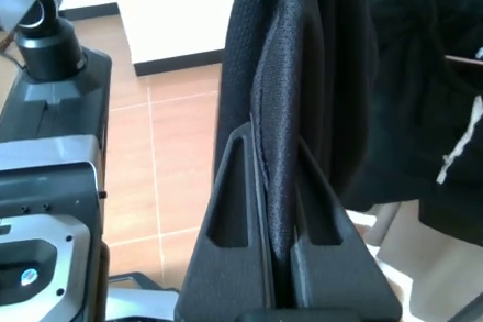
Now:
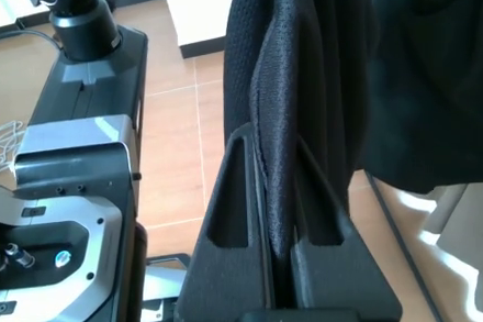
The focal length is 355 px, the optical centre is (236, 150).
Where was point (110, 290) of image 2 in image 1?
[80, 305]
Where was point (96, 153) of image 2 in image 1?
[61, 172]
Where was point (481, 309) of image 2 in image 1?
[414, 314]
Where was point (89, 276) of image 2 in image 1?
[59, 292]
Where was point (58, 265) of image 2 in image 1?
[24, 283]
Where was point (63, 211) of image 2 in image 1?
[29, 230]
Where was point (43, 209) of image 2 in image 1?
[8, 228]
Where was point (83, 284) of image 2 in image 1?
[53, 300]
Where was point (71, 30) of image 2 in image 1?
[37, 51]
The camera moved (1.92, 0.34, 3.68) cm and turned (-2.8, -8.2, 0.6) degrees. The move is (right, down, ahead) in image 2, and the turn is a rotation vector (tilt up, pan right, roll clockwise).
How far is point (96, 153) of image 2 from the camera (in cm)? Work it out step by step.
Match in image 1: (61, 172)
Lens distortion: small
With the camera's turn undone = (61, 172) rotated by (2.8, 8.2, -0.6) degrees = (121, 155)
Disparity in x = 121 − 96 = 25 px
Pixels from centre = 121 − 236 = -115 px
Depth = (focal length × move right − pixels from centre × move ahead) / disparity = (355 × 1.92 − (-115) × 3.68) / 25 = (681.6 − (-423.2)) / 25 = 1104.8 / 25 = 44.2 cm
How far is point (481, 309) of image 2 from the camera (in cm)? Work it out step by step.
Match in image 1: (414, 314)
Lens distortion: small
With the camera's turn undone = (414, 314) rotated by (2.8, 8.2, -0.6) degrees = (480, 304)
Disparity in y = 304 − 309 = -5 px, too small to triangulate
Depth by eye ≈ 102.8 cm
